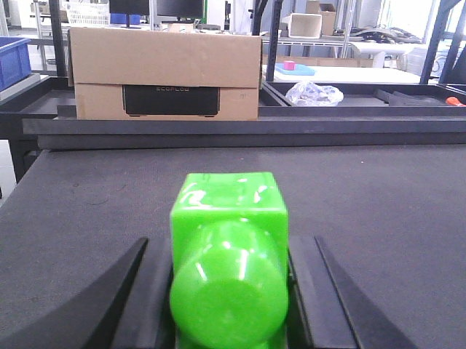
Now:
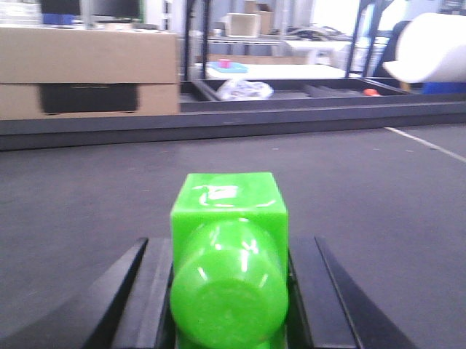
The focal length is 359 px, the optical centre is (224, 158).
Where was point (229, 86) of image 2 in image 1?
[297, 90]
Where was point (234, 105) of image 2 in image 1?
[309, 110]
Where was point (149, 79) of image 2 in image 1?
[232, 83]
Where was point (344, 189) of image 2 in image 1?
[449, 214]
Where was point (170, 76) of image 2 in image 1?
[253, 81]
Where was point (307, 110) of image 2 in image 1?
[396, 121]
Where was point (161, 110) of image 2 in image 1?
[240, 115]
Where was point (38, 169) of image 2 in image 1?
[122, 170]
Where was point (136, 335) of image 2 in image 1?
on the gripper
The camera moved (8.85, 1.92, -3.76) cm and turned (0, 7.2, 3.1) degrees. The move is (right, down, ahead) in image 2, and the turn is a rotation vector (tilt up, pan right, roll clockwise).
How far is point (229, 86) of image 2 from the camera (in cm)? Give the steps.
Same point in image 1: (297, 90)
Lens distortion: small
Without the rotation = (297, 90) rotated by (0, -7.2, -3.1) degrees = (247, 89)
Shift in x = 247 - 229 = 18 px
Pixels from centre = 247 - 224 = 23 px
Depth = (focal length × move right - pixels from centre × move ahead) / shift = (359 × 8.85 - 23 × (-3.76)) / 18 = (3177.15 - (-86.48)) / 18 = 3263.63 / 18 = 181.3 cm
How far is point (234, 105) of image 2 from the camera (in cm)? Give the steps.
Same point in image 1: (309, 110)
Lens distortion: small
Without the rotation = (309, 110) rotated by (0, -7.2, -3.1) degrees = (260, 108)
Shift in x = 260 - 234 = 26 px
Pixels from centre = 260 - 224 = 36 px
Depth = (focal length × move right - pixels from centre × move ahead) / shift = (359 × 8.85 - 36 × (-3.76)) / 26 = (3177.15 - (-135.36)) / 26 = 3312.51 / 26 = 127.4 cm
